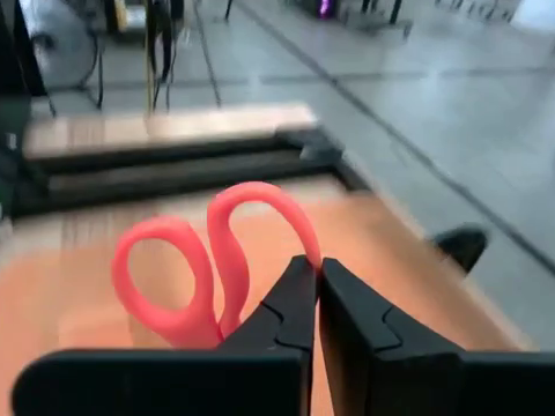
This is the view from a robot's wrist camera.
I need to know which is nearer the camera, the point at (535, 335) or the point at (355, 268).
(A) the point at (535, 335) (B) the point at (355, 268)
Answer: (B)
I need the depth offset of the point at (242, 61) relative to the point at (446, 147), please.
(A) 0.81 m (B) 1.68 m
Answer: (A)
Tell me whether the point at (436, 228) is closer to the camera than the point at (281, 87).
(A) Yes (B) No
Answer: (A)
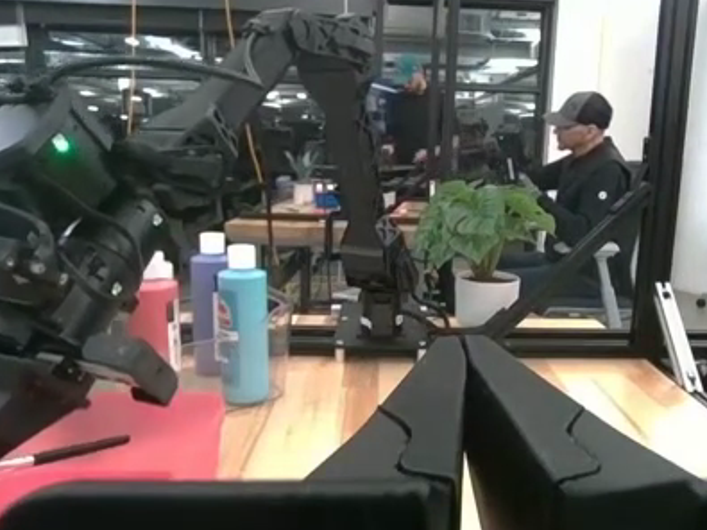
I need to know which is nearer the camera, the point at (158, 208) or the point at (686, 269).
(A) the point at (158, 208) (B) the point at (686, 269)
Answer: (A)
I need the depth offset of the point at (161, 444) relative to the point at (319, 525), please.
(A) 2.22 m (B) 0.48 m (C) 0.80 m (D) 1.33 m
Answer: (B)
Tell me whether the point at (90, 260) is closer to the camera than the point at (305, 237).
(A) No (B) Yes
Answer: (B)
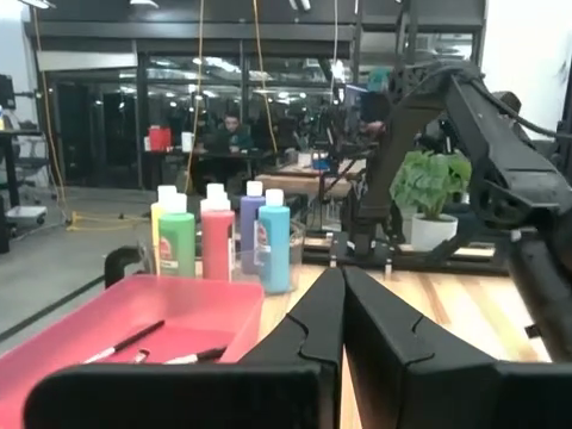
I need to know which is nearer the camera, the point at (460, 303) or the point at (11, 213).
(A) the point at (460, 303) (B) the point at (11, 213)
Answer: (A)
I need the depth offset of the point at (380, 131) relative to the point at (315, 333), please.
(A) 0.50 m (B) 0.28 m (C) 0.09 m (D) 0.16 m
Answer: (A)
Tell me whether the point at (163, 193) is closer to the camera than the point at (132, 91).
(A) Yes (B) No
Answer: (A)
